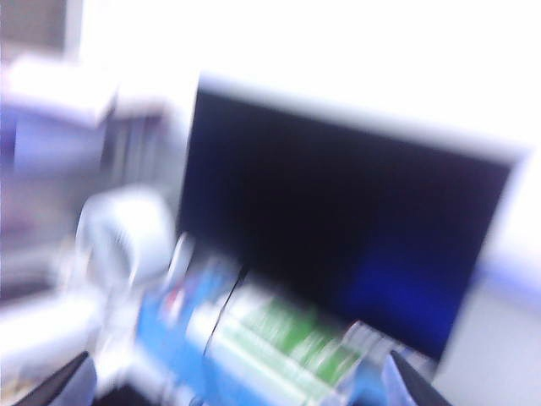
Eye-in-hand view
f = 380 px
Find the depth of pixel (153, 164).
0.975 meters.
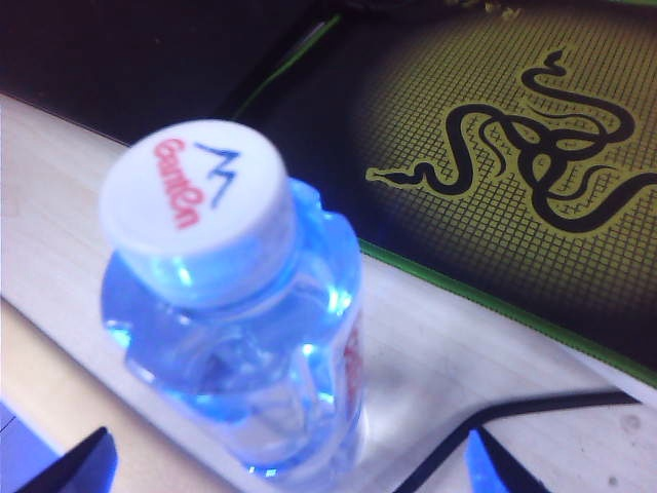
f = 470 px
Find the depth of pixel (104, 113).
0.232 meters.
